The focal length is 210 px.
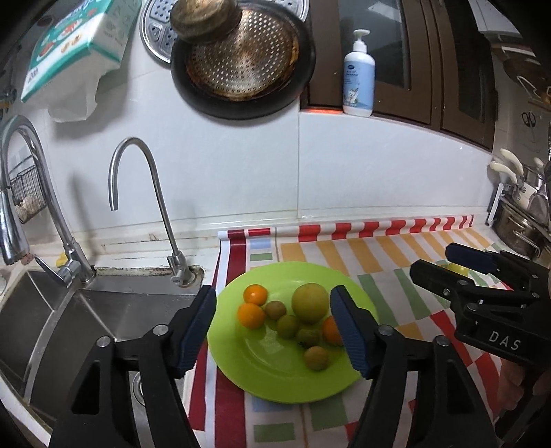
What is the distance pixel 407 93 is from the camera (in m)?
0.340

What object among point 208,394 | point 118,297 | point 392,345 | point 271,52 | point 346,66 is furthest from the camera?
point 118,297

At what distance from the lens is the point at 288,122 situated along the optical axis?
1.047 feet

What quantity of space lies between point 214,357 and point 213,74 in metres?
0.368

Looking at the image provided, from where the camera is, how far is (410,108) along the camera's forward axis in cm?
36.0

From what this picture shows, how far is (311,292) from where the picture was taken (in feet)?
0.815

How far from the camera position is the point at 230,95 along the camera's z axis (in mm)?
254

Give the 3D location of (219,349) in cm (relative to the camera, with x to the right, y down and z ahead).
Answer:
(-6.2, 13.4, 21.4)

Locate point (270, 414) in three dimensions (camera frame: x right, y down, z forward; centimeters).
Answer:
(-0.3, 18.5, 15.9)

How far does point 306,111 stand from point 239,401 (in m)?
0.442

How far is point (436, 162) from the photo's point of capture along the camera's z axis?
0.367m

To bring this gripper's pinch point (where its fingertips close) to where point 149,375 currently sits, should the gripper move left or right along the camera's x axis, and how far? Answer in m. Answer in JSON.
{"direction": "left", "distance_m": 0.040}

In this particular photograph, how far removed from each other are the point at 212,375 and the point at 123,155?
15.69 inches

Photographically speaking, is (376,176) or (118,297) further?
(376,176)

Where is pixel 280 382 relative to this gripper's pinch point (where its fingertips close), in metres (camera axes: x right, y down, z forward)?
(0.008, 0.121, 0.054)

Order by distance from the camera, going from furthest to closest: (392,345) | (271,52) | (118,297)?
(118,297)
(271,52)
(392,345)

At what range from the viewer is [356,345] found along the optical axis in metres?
0.072

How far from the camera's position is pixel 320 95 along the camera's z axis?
351 mm

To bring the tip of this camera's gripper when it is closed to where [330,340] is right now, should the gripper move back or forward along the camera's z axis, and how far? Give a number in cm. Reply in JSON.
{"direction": "forward", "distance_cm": 8.6}

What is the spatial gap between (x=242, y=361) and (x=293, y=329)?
71 mm

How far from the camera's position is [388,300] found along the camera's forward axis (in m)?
0.283

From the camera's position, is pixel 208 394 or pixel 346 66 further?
pixel 346 66

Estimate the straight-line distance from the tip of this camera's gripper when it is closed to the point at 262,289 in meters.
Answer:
0.155

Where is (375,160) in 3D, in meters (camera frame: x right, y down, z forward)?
(0.201, -0.145, 0.365)

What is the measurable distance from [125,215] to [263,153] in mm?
323

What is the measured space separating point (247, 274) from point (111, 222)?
34.9 centimetres
